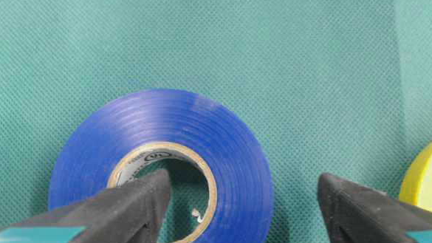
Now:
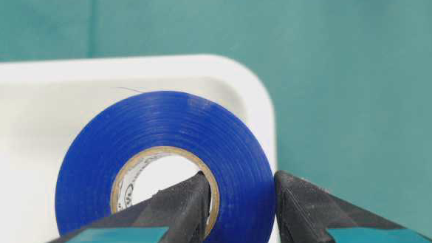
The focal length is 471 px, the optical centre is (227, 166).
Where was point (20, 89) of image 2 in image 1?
out of view
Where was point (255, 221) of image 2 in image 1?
moved
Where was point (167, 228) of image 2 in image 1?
on the gripper
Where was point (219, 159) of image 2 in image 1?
moved
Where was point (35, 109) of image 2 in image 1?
out of view
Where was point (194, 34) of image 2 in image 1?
out of view
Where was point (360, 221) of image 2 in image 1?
on the gripper
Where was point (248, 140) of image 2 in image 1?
moved
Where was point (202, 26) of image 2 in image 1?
out of view
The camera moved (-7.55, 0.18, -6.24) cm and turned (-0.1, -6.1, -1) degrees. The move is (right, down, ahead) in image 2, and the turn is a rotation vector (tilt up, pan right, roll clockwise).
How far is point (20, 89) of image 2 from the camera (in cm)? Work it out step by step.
Match in image 1: out of view, so can't triangulate
Depth ≈ 22.4 cm
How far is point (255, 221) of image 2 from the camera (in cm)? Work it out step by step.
Match in image 1: it moved, so can't triangulate
Depth ≈ 14.3 cm
